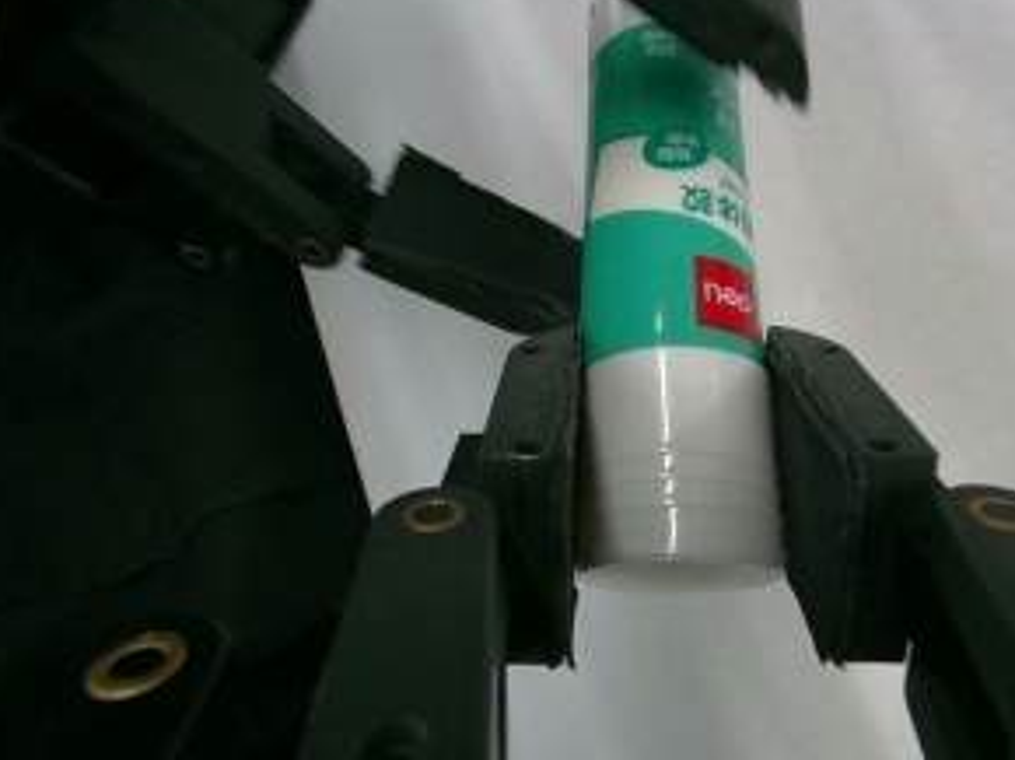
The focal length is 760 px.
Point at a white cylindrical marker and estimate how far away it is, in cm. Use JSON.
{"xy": [677, 513], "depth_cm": 7.1}
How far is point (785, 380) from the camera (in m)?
0.080
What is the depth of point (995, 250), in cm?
17.5
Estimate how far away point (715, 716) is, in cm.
16.7
